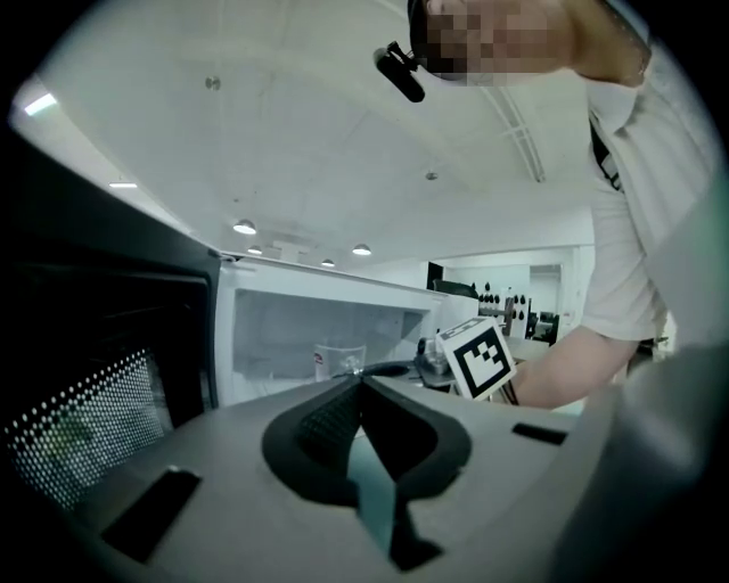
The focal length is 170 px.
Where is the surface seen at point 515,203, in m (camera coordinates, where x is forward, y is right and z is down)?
(2.460, 2.918, -1.691)

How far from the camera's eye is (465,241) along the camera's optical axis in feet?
11.069

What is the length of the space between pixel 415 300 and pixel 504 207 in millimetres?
3966

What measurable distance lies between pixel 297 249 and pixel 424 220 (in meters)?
4.717

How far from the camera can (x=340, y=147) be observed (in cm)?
255.2

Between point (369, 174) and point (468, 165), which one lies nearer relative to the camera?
point (468, 165)

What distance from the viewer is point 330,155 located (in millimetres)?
2743

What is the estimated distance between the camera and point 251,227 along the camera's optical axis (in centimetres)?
321.3

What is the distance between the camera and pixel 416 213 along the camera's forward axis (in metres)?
4.343

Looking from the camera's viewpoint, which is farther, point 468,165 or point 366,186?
point 366,186

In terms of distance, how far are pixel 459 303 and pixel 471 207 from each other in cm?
406.0

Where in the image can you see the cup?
(338,360)

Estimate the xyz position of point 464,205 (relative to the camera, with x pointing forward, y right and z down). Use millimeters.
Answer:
(3312, 2247, -1919)

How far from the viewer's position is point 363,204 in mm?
4243

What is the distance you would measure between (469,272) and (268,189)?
6.186 m

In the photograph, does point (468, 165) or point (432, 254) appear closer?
point (468, 165)

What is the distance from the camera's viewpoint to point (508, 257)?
12.730 feet

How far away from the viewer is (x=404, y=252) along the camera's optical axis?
15.550ft
